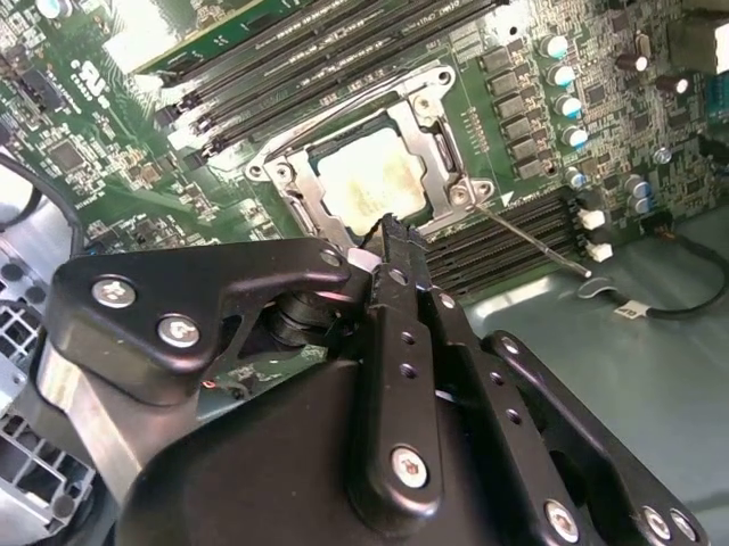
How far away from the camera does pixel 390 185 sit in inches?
8.20

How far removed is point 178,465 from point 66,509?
23.5 cm

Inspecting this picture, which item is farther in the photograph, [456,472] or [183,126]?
[183,126]

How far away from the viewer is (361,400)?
0.245 ft

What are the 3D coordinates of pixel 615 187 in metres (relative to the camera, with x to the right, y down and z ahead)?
(0.124, -0.041, 0.220)

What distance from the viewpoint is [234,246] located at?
0.315 feet

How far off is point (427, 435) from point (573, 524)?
24 mm

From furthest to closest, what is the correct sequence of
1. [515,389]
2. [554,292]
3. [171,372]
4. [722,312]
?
[554,292], [722,312], [515,389], [171,372]

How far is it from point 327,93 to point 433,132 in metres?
0.050

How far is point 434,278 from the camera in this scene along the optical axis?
0.794 feet

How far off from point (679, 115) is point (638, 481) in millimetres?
184

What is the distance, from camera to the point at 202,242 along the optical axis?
230 mm

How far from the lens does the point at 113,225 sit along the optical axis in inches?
8.82

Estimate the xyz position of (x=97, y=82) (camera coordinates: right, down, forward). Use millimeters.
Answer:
(-112, -80, 189)

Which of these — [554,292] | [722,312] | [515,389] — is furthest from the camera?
[554,292]

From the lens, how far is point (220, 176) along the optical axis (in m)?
0.212

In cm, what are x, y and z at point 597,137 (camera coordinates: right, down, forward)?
(10.8, -6.2, 20.6)

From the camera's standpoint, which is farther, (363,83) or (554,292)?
(554,292)

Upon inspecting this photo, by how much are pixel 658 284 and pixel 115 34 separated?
0.853 feet

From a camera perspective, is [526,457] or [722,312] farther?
[722,312]

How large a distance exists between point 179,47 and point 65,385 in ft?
0.418

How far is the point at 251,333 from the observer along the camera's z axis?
104 millimetres

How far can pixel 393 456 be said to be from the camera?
63 millimetres
